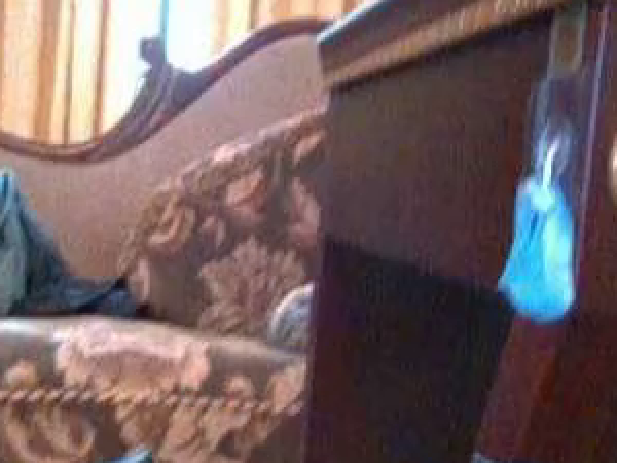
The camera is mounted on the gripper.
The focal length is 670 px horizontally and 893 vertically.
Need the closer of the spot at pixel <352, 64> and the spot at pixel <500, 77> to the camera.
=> spot at pixel <500, 77>
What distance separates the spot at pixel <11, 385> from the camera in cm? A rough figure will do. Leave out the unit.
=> 94
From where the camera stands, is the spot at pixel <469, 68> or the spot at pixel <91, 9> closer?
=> spot at pixel <469, 68>
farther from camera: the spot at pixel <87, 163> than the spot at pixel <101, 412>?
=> yes
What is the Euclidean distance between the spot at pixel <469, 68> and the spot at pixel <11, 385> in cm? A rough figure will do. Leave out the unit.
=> 76
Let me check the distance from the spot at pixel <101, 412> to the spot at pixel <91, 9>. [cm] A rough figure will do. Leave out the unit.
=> 165
